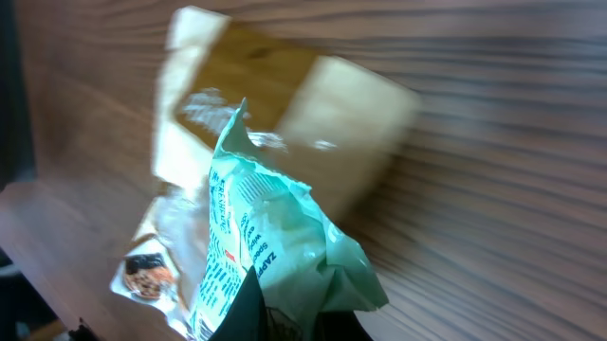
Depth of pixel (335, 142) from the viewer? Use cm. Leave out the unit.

15.8

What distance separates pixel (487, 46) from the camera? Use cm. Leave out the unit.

11.4

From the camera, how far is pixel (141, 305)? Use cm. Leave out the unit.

32.7

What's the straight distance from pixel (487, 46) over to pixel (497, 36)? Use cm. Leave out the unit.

0.4

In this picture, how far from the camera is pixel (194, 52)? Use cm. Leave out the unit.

19.8

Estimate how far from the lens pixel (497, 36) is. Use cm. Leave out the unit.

11.2

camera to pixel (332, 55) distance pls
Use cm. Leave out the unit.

14.8

